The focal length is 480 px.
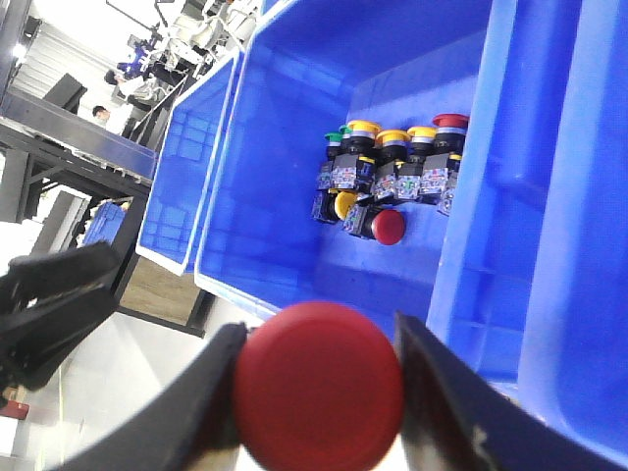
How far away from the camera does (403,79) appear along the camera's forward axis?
0.574m

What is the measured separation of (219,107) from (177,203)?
24.1cm

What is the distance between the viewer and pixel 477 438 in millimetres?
68

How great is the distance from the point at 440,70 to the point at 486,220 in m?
0.329

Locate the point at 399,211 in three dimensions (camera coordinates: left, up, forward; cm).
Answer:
(-9.0, 1.5, 52.7)

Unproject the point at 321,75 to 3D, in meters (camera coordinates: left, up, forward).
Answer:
(-0.005, 0.203, 0.651)

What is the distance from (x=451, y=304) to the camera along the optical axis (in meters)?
0.228

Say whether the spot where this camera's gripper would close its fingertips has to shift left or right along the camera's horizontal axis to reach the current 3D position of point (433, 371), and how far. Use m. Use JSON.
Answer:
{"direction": "right", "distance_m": 0.020}

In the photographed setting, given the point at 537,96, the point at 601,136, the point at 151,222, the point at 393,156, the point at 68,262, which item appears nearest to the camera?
the point at 601,136

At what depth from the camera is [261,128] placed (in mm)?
626

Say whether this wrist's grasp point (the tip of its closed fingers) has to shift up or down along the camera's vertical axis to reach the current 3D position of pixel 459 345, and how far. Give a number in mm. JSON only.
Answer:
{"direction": "down", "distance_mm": 26}

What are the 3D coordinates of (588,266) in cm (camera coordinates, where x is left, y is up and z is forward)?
(-9.5, -1.4, 17.1)

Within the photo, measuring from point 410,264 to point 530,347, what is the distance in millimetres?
321

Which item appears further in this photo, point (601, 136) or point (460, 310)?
point (460, 310)

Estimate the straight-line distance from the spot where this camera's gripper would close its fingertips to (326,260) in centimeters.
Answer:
52.1

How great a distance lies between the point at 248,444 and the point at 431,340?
4.1 cm

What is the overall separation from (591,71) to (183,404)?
0.591 ft

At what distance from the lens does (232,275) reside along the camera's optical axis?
607 mm

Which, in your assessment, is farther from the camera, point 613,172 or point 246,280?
point 246,280

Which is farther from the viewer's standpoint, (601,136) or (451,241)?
(451,241)

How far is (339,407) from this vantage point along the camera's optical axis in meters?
0.091

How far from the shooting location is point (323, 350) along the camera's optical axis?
0.094m

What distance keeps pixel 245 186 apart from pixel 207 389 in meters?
0.542

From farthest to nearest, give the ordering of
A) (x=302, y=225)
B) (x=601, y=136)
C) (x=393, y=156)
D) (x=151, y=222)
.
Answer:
(x=151, y=222), (x=302, y=225), (x=393, y=156), (x=601, y=136)

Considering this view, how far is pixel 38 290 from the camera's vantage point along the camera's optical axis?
1.012 feet

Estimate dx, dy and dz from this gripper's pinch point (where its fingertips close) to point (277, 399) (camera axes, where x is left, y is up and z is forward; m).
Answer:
(0.008, -0.001, -0.027)

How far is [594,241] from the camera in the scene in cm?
17.2
